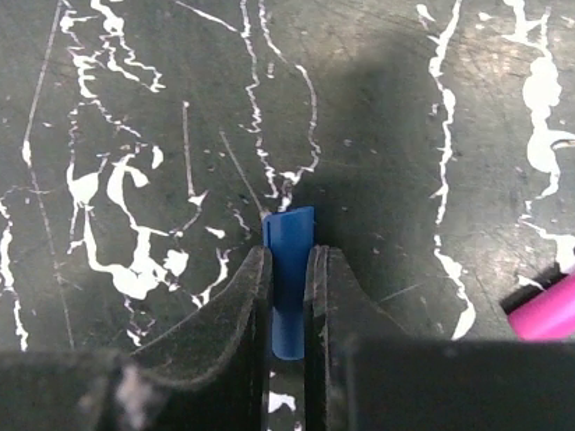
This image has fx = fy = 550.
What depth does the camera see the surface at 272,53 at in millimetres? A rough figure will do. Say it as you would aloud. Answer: one hundred forty-three millimetres
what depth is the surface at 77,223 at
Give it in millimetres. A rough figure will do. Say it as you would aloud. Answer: one hundred sixty-five millimetres
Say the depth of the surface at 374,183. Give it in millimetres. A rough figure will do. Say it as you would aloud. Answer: one hundred forty-five millimetres
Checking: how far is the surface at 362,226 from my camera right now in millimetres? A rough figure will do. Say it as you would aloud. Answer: one hundred forty-nine millimetres
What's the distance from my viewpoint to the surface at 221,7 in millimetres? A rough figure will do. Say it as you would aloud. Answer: one hundred forty-two millimetres
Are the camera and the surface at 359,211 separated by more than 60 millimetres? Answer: yes
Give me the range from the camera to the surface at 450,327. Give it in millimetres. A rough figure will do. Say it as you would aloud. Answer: one hundred fifty-one millimetres
